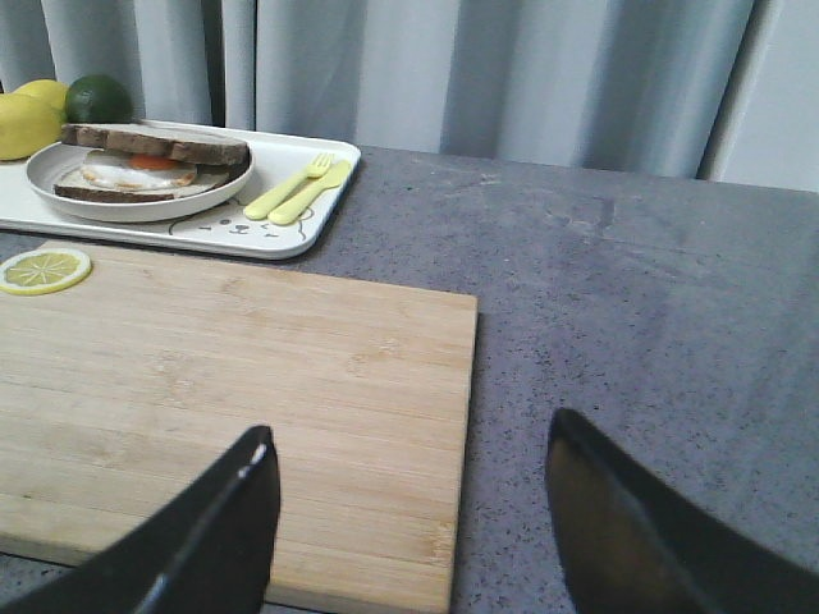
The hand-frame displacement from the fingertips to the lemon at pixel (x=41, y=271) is 25.3 cm to the left, 6.8 cm down and 31.0 cm forward.
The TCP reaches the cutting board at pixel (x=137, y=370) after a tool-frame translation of 15.7 cm to the left, 9.7 cm down and 22.2 cm forward.
